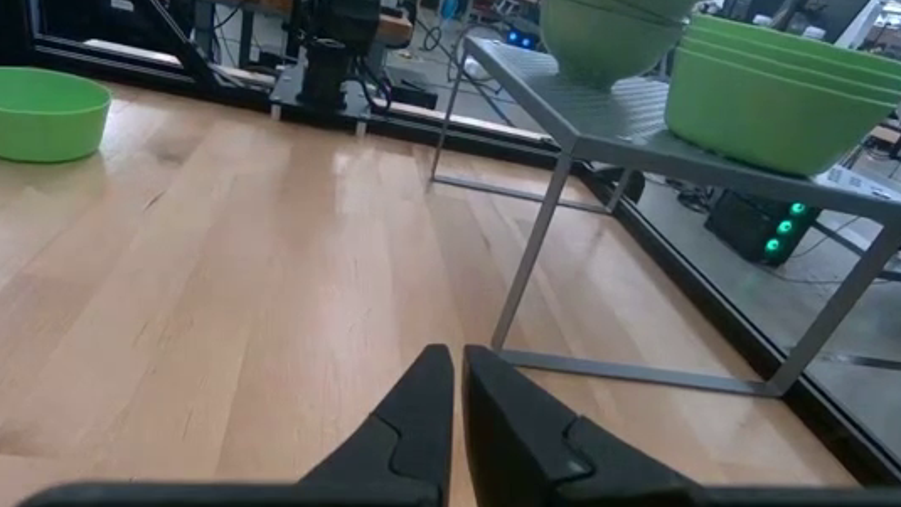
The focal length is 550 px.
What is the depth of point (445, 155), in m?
0.741
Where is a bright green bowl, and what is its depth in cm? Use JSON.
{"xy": [607, 44], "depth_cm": 42.7}
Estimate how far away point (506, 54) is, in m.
0.497
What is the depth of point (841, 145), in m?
0.305
